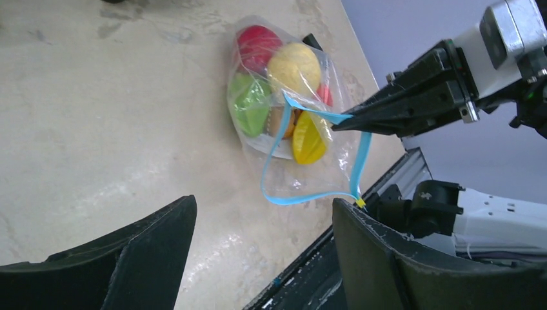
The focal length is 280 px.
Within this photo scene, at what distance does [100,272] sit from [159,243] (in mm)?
34

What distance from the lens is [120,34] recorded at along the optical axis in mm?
330

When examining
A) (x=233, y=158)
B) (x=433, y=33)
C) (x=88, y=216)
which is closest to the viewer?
(x=88, y=216)

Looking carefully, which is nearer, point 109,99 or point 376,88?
point 109,99

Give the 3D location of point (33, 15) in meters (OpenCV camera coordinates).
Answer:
(-0.246, -0.142, 0.279)

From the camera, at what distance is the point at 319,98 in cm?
35.0

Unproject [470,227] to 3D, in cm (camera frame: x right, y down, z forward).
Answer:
(30.0, 11.0, 42.7)

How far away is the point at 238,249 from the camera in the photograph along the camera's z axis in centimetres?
36.0

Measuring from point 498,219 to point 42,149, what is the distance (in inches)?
22.57

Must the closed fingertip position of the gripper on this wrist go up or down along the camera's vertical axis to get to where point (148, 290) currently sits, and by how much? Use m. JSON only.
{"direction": "down", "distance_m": 0.020}

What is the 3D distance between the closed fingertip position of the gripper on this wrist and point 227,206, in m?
0.23

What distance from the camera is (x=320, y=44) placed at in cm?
59.2

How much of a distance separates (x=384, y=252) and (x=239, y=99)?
29.8 centimetres

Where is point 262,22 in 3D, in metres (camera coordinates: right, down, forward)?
(-0.026, -0.234, 0.487)

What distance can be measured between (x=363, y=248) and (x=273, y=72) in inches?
11.47

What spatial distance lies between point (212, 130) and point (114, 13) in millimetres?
180

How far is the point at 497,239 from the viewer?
0.42 meters

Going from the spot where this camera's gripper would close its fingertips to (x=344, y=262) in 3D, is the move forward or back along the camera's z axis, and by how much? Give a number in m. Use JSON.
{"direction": "back", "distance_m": 0.030}

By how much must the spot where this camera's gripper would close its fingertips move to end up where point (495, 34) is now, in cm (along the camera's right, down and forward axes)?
(16.9, -11.4, 5.5)

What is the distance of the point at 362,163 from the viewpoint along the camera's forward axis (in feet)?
1.12

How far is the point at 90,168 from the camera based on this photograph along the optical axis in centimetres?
27.9

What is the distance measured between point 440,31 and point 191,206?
711 millimetres

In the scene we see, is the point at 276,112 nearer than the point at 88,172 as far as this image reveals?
No

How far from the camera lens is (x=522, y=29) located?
19.3 cm

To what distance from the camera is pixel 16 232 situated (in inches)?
9.23

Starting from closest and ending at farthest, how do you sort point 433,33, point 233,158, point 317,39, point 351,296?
point 351,296
point 233,158
point 317,39
point 433,33
